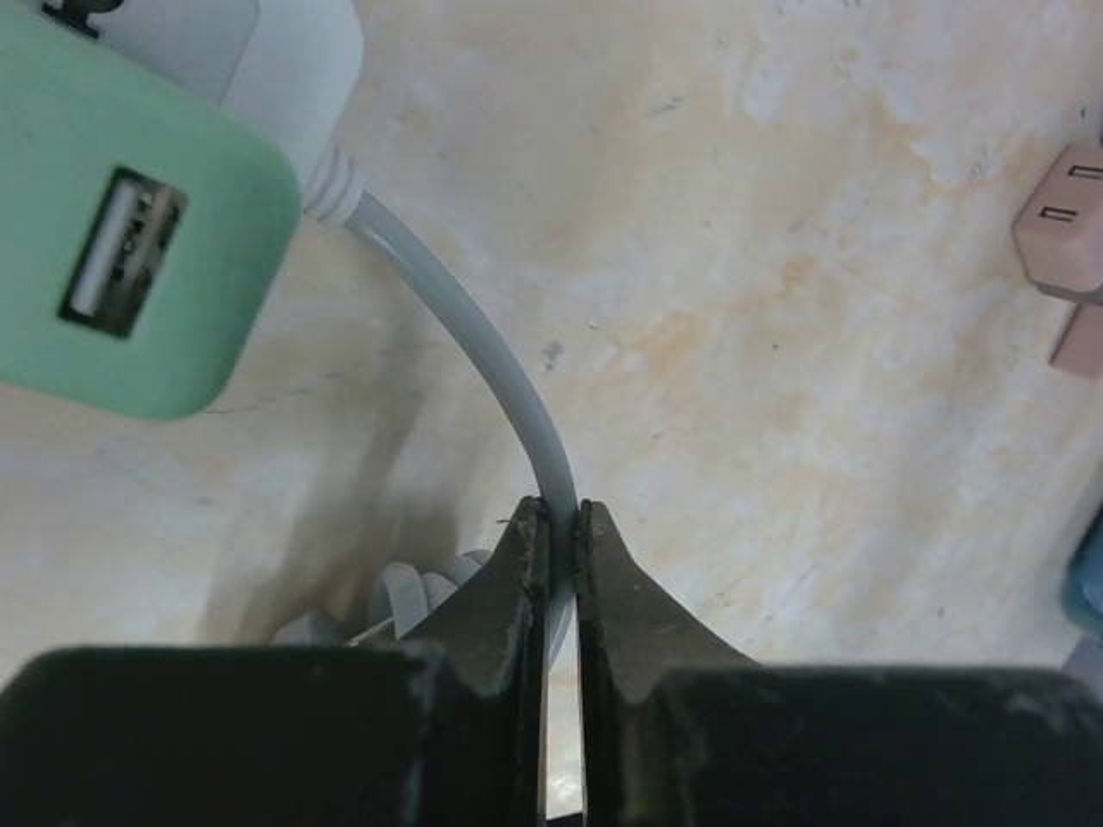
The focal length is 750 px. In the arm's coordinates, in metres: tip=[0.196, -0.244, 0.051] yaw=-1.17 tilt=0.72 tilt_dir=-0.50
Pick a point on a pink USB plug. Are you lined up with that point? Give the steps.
Pink USB plug: pixel (1086, 219)
Going straight down, the gripper lands at: (471, 435)
Error right in the picture ≈ 0.228 m
Error up in the picture ≈ 0.033 m
Picture right, in the arm's axes = (cos(yaw), sin(yaw)) = (cos(-1.17), sin(-1.17)) = (0.390, -0.921)
Picture up, in the arm's axes = (-sin(yaw), cos(yaw)) = (0.921, 0.390)
Move = error right × picture right + error up × picture up = 0.228 × (0.390, -0.921) + 0.033 × (0.921, 0.390) = (0.119, -0.197) m
Target = tip + move = (0.196, -0.244) + (0.119, -0.197) = (0.315, -0.441) m
Distance to move = √(0.119² + (-0.197)²) = 0.230 m
Lined up (within 0.02 m)? 0.230 ≥ 0.02, so no
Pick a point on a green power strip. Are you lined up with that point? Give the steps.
Green power strip: pixel (61, 214)
Going straight down, the gripper lands at: (471, 435)
Error right in the picture ≈ -0.070 m
Error up in the picture ≈ 0.070 m
Picture right, in the arm's axes = (cos(yaw), sin(yaw)) = (cos(-1.17), sin(-1.17)) = (0.390, -0.921)
Picture up, in the arm's axes = (-sin(yaw), cos(yaw)) = (0.921, 0.390)
Move = error right × picture right + error up × picture up = -0.070 × (0.390, -0.921) + 0.070 × (0.921, 0.390) = (0.037, 0.092) m
Target = tip + move = (0.196, -0.244) + (0.037, 0.092) = (0.233, -0.152) m
Distance to move = √(0.037² + 0.092²) = 0.099 m
Lined up (within 0.02 m)? 0.099 ≥ 0.02, so no
